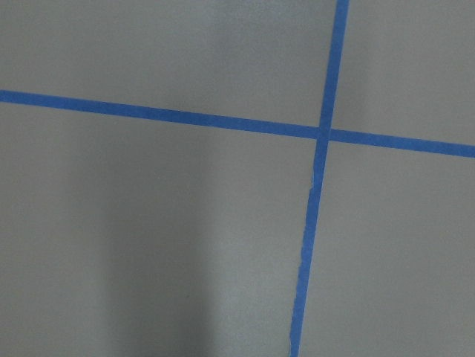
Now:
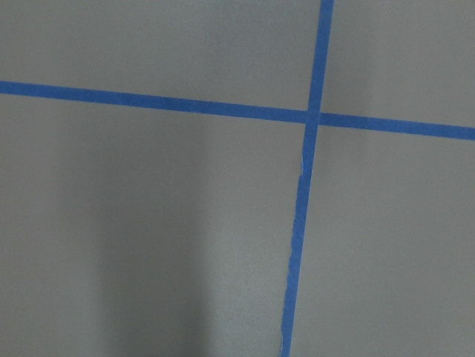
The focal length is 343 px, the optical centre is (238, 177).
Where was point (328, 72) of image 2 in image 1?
[339, 91]
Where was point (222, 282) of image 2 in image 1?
[233, 289]
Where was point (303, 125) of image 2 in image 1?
[315, 140]
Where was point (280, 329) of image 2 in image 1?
[289, 337]
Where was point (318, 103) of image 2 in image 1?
[329, 120]
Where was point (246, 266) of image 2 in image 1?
[257, 275]
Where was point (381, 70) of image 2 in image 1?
[390, 89]
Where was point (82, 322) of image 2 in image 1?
[98, 326]
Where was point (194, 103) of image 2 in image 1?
[210, 117]
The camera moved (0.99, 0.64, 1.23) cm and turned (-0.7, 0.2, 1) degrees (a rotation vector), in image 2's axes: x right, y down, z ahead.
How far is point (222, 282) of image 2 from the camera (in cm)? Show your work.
In image 1: (233, 289)
Lens distortion: small
With the camera's turn undone = (233, 289) rotated by (0.7, -0.2, -1) degrees = (234, 284)
Shift in x = 234 - 222 = 12 px
Pixels from centre = 234 - 238 = -4 px
Depth = (focal length × move right - pixels from centre × move ahead) / shift = (343 × 0.99 - (-4) × 1.23) / 12 = (339.57 - (-4.92)) / 12 = 344.49 / 12 = 28.7 cm
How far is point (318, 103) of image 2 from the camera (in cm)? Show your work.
In image 1: (329, 120)
Lens distortion: small
With the camera's turn undone = (329, 120) rotated by (0.7, -0.2, -1) degrees = (327, 114)
Shift in y = 114 - 103 = 11 px
Pixels from centre = 114 - 177 = -63 px
Depth = (focal length × move down - pixels from centre × move ahead) / shift = (343 × 0.64 - (-63) × 1.23) / 11 = (219.52 - (-77.49)) / 11 = 297.01 / 11 = 27.0 cm
